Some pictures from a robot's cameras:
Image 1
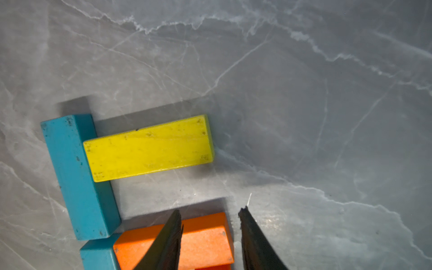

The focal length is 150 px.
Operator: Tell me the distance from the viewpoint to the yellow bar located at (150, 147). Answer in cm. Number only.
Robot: 10.3
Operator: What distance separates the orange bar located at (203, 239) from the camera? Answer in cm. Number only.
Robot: 11.0
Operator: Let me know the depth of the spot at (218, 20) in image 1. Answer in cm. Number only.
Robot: 10.1
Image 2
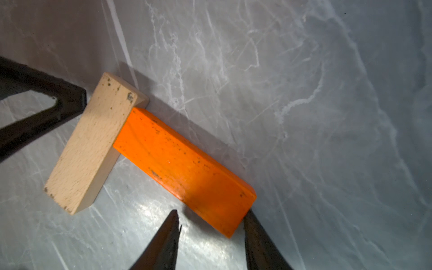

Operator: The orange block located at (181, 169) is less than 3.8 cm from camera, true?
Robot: no
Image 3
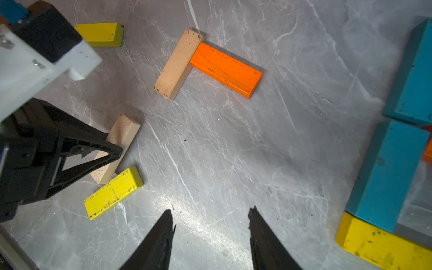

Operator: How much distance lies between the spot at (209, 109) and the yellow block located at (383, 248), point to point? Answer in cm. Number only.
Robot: 20.9
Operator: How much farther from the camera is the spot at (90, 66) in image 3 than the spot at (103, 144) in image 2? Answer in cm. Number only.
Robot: 3.7
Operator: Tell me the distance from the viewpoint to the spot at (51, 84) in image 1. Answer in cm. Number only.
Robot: 12.1
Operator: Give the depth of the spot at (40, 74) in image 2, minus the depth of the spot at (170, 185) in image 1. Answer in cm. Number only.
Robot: -4.1
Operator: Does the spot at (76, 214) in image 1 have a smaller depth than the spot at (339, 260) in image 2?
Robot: no
